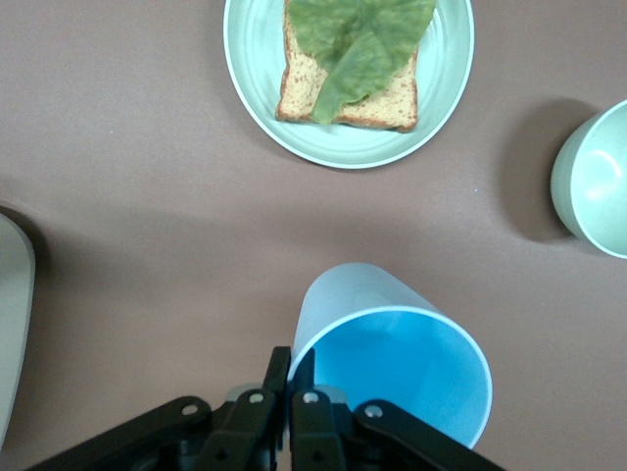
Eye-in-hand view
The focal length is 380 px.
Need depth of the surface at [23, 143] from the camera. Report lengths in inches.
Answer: About 11.9 inches from the camera.
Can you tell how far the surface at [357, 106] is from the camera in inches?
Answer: Somewhere near 12.0 inches.
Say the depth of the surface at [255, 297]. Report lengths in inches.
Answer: Estimated at 13.6 inches.
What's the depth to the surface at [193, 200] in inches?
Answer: It's 12.8 inches away.
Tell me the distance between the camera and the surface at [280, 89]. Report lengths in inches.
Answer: The camera is 11.9 inches from the surface at [280, 89].
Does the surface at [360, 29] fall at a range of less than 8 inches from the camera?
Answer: no
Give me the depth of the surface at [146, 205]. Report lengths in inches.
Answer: The depth is 12.6 inches.
